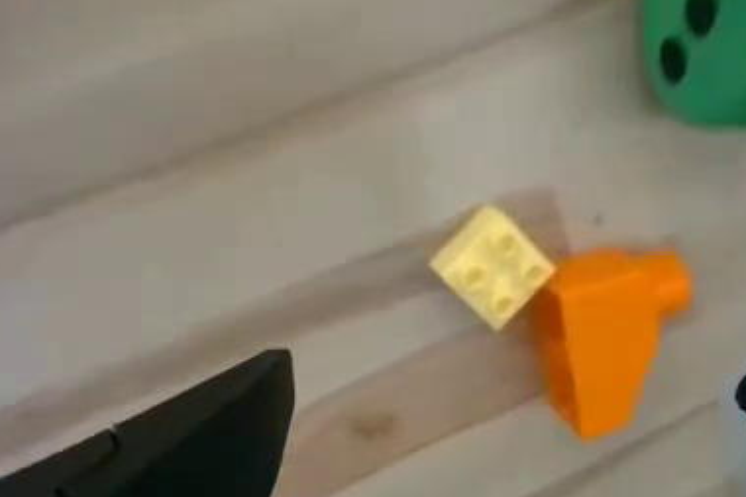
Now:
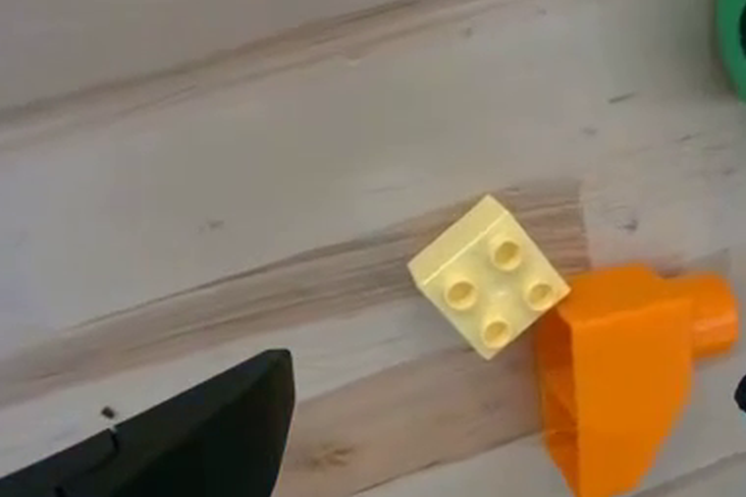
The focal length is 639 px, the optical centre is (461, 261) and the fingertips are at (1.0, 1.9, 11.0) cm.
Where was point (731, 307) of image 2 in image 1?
[684, 275]
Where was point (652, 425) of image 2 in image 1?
[631, 370]
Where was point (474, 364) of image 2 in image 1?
[487, 342]
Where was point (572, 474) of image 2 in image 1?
[574, 422]
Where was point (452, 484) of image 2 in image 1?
[480, 443]
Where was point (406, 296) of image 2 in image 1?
[430, 289]
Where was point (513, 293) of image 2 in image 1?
[513, 274]
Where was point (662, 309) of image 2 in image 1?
[629, 278]
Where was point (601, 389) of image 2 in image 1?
[588, 345]
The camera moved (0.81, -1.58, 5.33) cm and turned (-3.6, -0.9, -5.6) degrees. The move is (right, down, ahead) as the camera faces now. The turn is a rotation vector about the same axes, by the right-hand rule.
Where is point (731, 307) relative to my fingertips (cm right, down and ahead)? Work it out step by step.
Same point in image 1: (684, 275)
Lens distortion: small
Corrected for the turn = (684, 275) rotated by (3.6, 0.9, 5.6) degrees = (695, 257)
Shift in y = 257 − 307 = -50 px
Pixels from centre = 257 − 261 = -4 px
Depth = (focal length × move down − pixels from centre × move ahead) / shift = (639 × (-1.58) − (-4) × 5.33) / (-50) = (-1009.62 − (-21.32)) / (-50) = -988.3 / (-50) = 19.8 cm
Right of the camera = (x − centre x) × depth / focal length = (731 − 461) × 19.8 / 639 = 8.4 cm
Down from the camera = (y − centre y) × depth / focal length = (307 − 261) × 19.8 / 639 = 1.4 cm
From the fingertips = (right, down, depth) − fingertips = (8.4, 1.4, 19.8) − (1.0, 1.9, 11.0) = (7.4, -0.5, 8.8) cm
Between the fingers? no
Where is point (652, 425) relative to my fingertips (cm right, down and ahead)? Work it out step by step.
Same point in image 1: (631, 370)
Lens distortion: small
Corrected for the turn = (631, 370) rotated by (3.6, 0.9, 5.6) degrees = (631, 346)
Shift in y = 346 − 425 = -79 px
Pixels from centre = 346 − 261 = 85 px
Depth = (focal length × move down − pixels from centre × move ahead) / shift = (639 × (-1.58) − 85 × 5.33) / (-79) = (-1009.62 − 453.05) / (-79) = -1462.67 / (-79) = 18.5 cm
Right of the camera = (x − centre x) × depth / focal length = (652 − 461) × 18.5 / 639 = 5.5 cm
Down from the camera = (y − centre y) × depth / focal length = (425 − 261) × 18.5 / 639 = 4.7 cm
From the fingertips = (right, down, depth) − fingertips = (5.5, 4.7, 18.5) − (1.0, 1.9, 11.0) = (4.5, 2.8, 7.5) cm
Between the fingers? no
